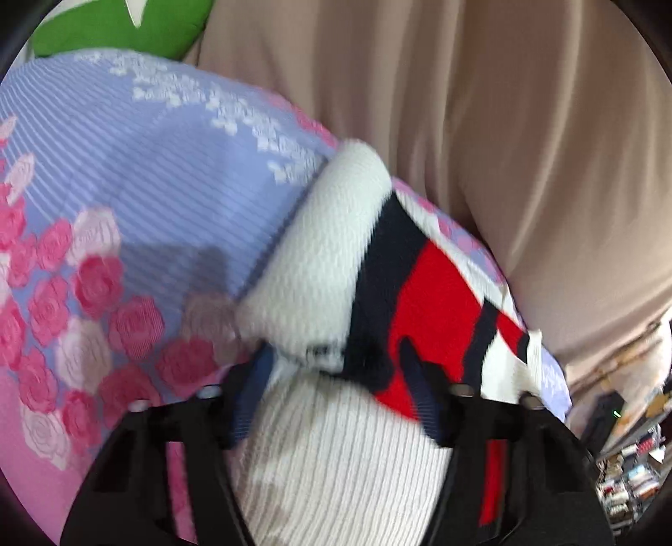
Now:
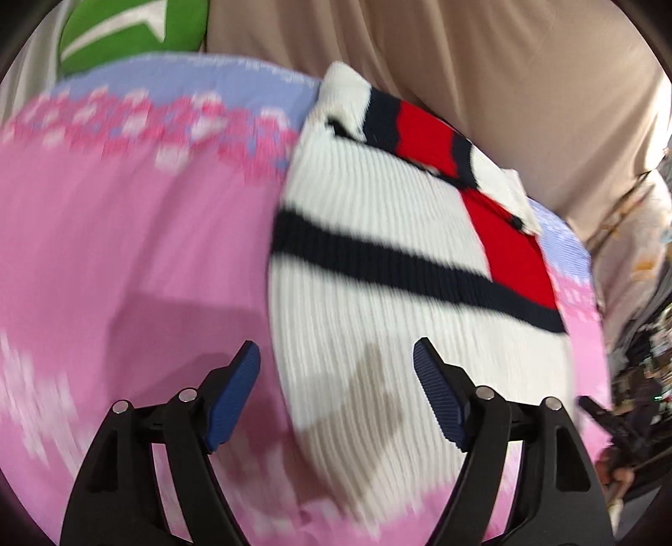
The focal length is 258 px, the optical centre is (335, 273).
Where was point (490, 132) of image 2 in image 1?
[535, 280]
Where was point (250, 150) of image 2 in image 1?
hidden
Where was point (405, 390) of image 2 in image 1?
out of view
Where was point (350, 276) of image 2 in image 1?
out of view
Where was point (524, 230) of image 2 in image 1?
hidden
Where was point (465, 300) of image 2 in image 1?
out of view
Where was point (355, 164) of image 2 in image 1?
[347, 454]
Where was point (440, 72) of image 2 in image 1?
[521, 199]
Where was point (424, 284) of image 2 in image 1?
out of view
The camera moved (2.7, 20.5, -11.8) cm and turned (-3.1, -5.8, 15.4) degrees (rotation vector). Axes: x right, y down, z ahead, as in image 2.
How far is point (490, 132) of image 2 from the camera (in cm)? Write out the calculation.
Match in image 1: (535, 280)
Lens distortion: too large to triangulate
Estimated depth ≈ 42.3 cm
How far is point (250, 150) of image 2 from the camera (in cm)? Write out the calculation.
Match in image 1: hidden, so can't triangulate
Estimated depth ≈ 20.7 cm
